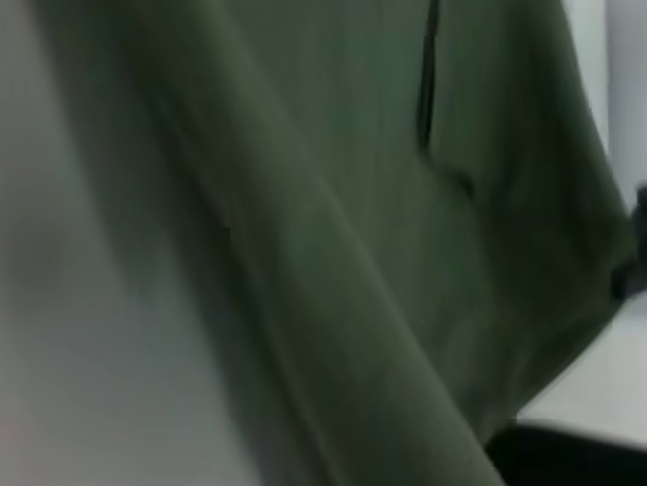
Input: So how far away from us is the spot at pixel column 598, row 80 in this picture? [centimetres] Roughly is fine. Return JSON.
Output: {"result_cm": 80}
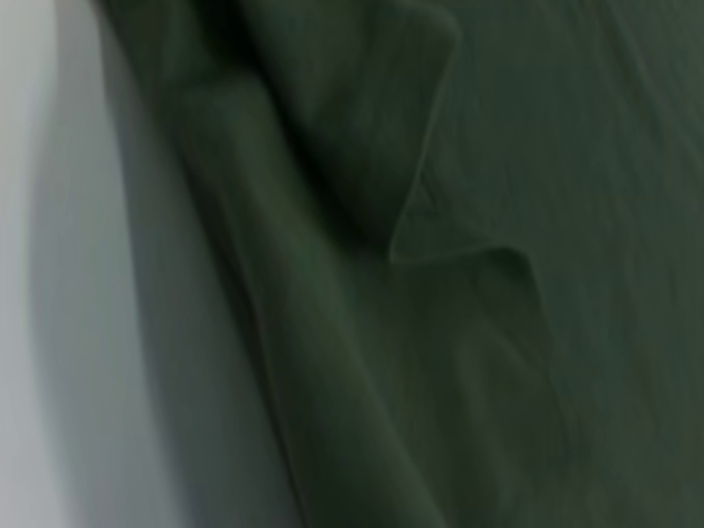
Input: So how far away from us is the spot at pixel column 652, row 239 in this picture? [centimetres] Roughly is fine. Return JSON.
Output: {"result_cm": 39}
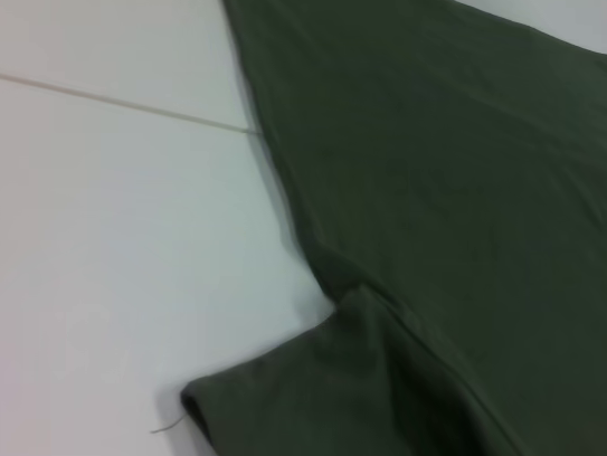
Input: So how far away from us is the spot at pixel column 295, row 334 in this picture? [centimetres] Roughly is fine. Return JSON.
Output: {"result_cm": 27}
